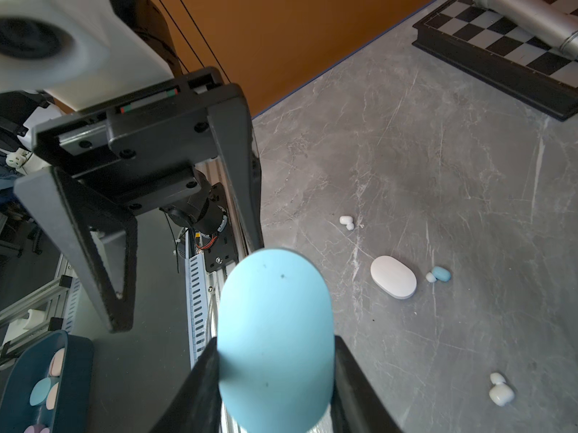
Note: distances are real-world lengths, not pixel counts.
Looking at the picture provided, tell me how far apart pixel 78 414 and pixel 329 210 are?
56.9cm

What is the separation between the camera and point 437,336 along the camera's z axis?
31.0cm

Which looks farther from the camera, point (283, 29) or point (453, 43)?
point (283, 29)

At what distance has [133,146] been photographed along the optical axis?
0.121 m

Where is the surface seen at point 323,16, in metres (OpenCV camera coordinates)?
(0.081, -0.442, 0.570)

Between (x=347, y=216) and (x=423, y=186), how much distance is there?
0.411ft

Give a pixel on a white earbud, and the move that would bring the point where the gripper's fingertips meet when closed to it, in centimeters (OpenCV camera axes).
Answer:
(346, 221), offset (9.8, -4.2, 31.0)

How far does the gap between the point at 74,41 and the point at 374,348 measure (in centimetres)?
37.7

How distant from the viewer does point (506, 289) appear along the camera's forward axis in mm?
306

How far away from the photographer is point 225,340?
0.080m

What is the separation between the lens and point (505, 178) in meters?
0.359

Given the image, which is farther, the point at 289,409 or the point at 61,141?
the point at 61,141

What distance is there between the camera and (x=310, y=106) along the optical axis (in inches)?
22.81

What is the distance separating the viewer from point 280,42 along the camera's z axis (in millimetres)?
583

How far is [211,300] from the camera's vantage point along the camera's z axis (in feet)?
1.456

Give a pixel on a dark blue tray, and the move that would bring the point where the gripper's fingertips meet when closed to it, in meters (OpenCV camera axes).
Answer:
[13, 374], offset (-0.545, 0.246, 0.367)

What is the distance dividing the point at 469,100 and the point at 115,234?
0.547m

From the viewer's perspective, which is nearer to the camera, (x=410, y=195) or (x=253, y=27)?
(x=410, y=195)

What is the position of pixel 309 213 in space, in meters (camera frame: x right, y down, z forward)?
(0.036, -0.005, 0.452)
